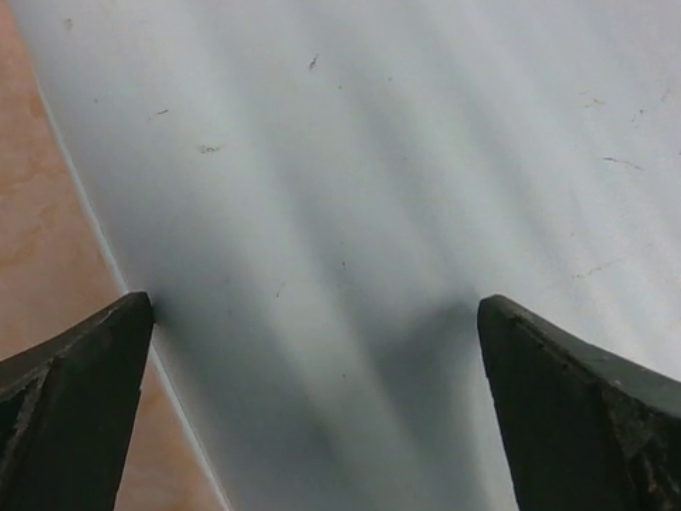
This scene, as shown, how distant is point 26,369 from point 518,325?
99mm

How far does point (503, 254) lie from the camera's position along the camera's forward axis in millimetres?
159

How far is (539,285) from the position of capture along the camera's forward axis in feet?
0.53

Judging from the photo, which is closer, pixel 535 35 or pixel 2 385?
pixel 2 385

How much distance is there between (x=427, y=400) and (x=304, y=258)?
50mm

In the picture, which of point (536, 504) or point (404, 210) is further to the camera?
point (404, 210)

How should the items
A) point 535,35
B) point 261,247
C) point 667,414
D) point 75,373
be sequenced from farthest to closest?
1. point 535,35
2. point 261,247
3. point 75,373
4. point 667,414

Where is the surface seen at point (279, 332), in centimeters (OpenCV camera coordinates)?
(-1.6, 2.0, 14.4)

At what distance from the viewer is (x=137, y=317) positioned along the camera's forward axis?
13.4 centimetres

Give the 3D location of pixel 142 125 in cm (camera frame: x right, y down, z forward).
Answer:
(-5.4, -3.5, 14.6)

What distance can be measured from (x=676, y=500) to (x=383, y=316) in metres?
0.09

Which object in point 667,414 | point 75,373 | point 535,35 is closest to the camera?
point 667,414

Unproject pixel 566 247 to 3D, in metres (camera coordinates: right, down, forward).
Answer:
(0.066, -0.003, 0.164)

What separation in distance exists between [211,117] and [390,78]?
0.05 meters

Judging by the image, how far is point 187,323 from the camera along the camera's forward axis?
14.9cm

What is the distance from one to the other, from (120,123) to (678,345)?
174 millimetres

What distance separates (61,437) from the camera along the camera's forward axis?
0.313 ft

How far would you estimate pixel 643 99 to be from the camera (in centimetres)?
17.9

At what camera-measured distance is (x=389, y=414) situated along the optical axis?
0.482 ft

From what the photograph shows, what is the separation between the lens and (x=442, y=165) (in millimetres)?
159

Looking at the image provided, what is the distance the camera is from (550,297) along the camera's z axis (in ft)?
0.53

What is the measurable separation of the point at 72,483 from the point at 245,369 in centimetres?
5.3

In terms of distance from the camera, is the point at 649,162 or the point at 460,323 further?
the point at 649,162
